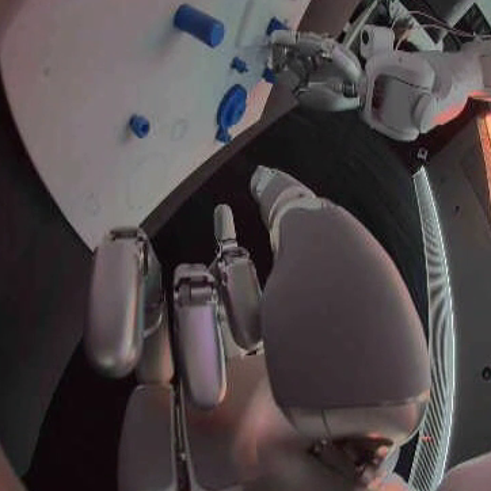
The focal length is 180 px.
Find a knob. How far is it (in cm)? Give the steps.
Pixel: (231, 106)
Endpoints: (216, 138), (242, 87)
Span in pixels = sqrt((242 - 216)**2 + (138 - 87)**2) = 57 px
Actual span ~ 7.6 cm
Depth = focal length * actual span / span in pixels = 180 * 7.6 / 57 = 24.0 cm
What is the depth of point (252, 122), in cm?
38.2
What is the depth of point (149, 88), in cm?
10.7
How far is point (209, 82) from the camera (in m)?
0.17
